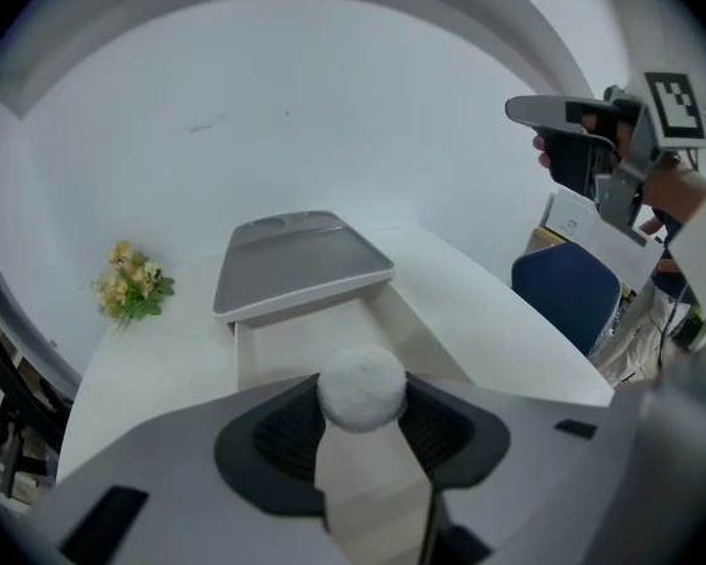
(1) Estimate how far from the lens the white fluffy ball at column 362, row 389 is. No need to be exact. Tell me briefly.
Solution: Estimated at 8 centimetres.
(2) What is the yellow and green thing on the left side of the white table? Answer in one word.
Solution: Flowers
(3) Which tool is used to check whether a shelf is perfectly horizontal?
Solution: A spirit level
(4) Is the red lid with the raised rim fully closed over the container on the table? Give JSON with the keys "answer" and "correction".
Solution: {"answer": "no", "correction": "The lid is grey, not red, and the container is open at the front."}
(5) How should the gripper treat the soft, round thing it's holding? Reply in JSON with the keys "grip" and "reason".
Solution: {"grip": "gentle, just firm enough to keep it from slipping", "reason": "it looks soft and could be squashed"}
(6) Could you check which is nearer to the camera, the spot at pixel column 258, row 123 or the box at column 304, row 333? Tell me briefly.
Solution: The box at column 304, row 333.
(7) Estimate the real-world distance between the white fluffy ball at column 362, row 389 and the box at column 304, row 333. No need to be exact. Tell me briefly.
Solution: About 17 centimetres, straight-line.
